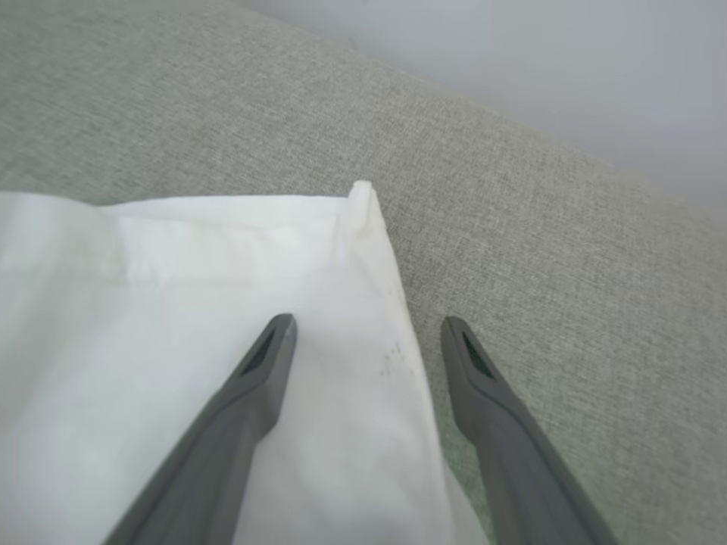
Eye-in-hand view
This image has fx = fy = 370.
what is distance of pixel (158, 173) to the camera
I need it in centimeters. 12.7 centimetres.
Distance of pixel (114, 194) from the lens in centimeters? 12.2 centimetres.
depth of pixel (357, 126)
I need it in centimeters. 14.0 centimetres.
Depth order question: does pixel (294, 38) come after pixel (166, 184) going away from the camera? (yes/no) Yes.
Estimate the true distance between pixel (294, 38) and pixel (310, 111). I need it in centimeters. 4.4 centimetres.
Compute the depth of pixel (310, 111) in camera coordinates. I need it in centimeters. 14.2 centimetres.
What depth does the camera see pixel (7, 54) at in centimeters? 15.4 centimetres.
